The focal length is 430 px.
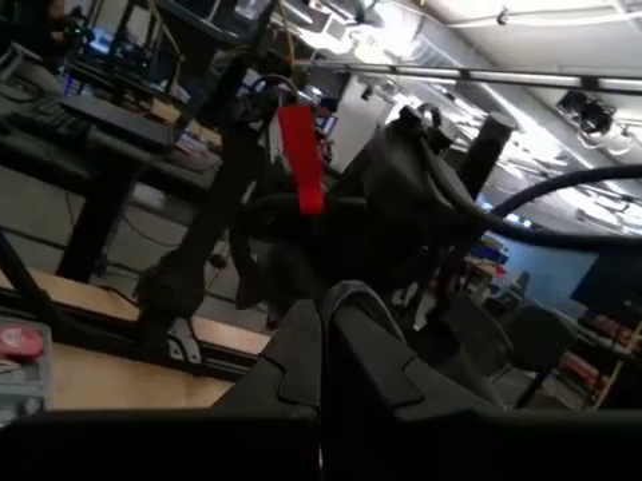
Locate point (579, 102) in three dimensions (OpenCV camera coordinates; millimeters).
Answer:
(2748, -1478, 4878)

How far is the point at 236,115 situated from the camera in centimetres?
50.4

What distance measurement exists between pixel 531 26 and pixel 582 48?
1.639 feet

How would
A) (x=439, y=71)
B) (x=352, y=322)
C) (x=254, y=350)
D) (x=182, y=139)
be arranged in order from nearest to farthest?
(x=352, y=322), (x=254, y=350), (x=182, y=139), (x=439, y=71)

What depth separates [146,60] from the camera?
3700mm

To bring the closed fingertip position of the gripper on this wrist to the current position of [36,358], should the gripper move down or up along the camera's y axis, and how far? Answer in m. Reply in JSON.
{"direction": "down", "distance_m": 0.128}

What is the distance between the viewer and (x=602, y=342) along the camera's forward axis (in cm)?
256.2

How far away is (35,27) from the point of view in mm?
3554

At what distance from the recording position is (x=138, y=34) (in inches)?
146.27

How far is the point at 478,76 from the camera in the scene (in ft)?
15.82

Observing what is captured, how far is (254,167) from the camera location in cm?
53.2

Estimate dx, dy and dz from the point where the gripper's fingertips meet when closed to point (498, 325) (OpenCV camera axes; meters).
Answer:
(0.094, 0.027, 0.131)

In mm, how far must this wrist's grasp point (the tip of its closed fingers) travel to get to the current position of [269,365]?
41

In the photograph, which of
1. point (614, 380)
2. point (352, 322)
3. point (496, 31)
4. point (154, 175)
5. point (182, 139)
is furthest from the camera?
point (496, 31)

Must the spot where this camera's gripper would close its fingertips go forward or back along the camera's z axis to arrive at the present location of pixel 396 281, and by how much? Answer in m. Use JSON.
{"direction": "forward", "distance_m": 0.132}

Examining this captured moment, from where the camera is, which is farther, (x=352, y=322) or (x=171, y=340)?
(x=171, y=340)

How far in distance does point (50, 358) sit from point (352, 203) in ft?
1.58

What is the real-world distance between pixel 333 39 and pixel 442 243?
542.8 centimetres

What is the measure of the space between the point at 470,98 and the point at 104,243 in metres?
4.95

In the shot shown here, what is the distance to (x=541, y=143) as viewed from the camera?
515.7cm

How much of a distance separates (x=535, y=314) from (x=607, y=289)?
2.85 meters

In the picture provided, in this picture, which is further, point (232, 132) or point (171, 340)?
point (171, 340)

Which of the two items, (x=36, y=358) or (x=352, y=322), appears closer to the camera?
(x=352, y=322)

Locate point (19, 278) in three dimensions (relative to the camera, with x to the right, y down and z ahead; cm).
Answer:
(-39.3, 5.0, 53.0)

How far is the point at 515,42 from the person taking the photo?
4.61 metres

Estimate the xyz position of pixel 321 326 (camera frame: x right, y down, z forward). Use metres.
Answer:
(0.000, 0.017, 0.088)

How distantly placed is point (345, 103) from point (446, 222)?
537.1cm
